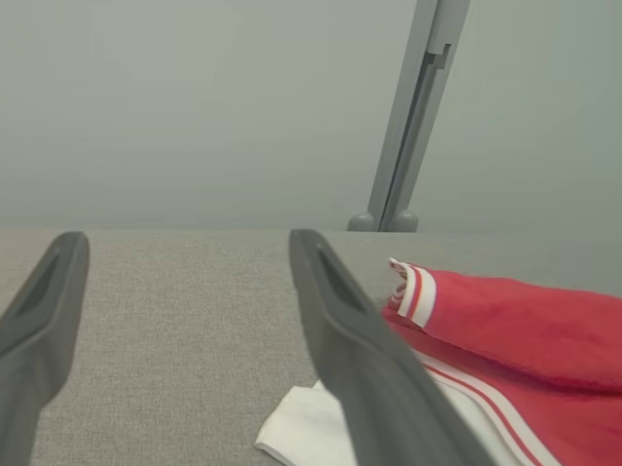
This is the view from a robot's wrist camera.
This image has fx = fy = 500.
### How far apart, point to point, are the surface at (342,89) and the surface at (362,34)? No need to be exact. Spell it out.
three inches

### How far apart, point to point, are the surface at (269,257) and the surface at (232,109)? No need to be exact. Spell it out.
thirteen inches

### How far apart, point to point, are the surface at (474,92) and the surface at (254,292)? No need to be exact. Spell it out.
twenty-one inches

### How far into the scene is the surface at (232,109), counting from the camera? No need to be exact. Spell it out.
twenty-seven inches

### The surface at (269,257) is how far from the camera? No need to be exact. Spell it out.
seventeen inches

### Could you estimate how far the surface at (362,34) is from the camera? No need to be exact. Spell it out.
twenty-seven inches

